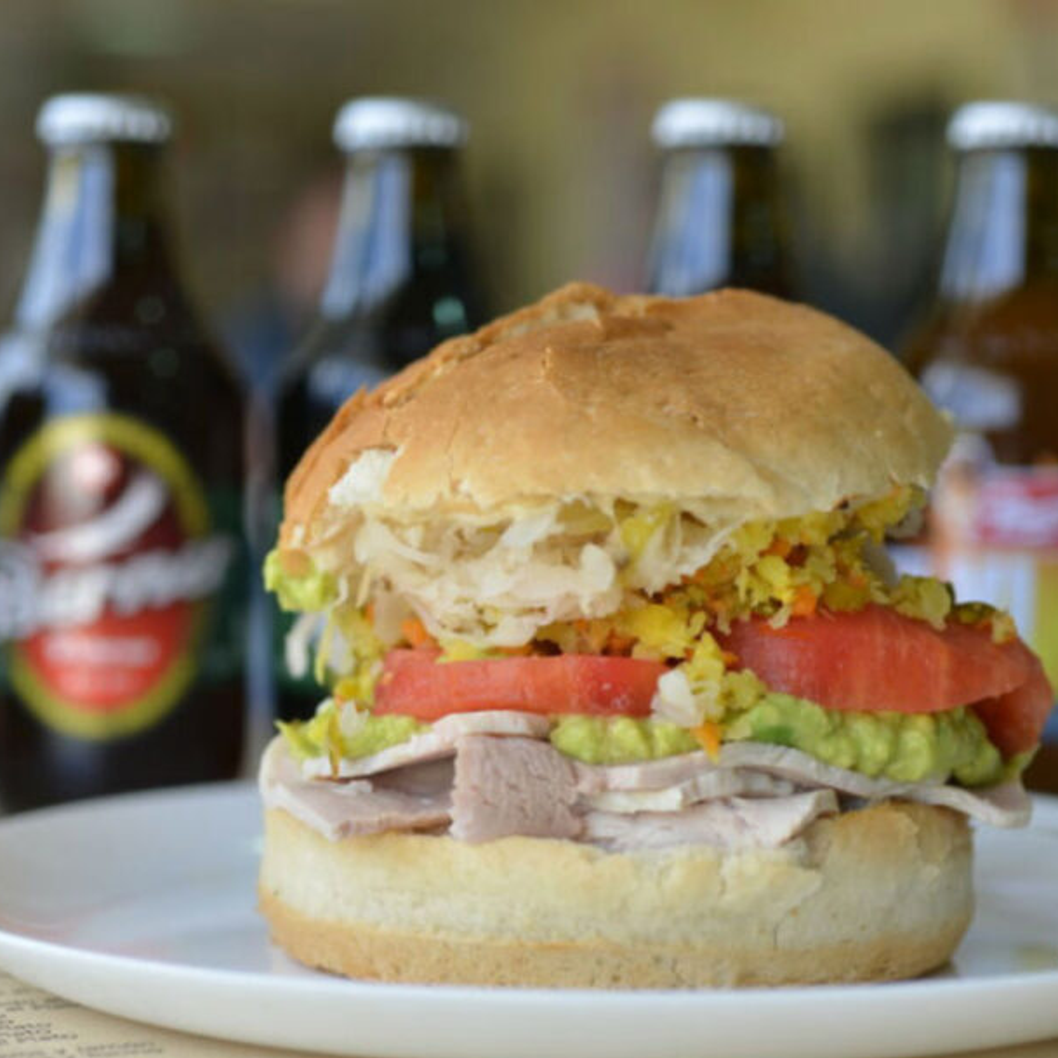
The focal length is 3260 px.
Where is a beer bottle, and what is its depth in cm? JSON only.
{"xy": [101, 495], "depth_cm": 76.7}
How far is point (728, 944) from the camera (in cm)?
56.7
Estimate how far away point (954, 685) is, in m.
0.60
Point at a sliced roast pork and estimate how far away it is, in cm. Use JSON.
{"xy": [588, 798], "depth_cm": 57.7}
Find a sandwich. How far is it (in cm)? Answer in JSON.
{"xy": [631, 664], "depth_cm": 58.8}
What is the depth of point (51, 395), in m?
0.77
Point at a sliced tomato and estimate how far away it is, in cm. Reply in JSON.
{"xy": [899, 669], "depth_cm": 59.5}
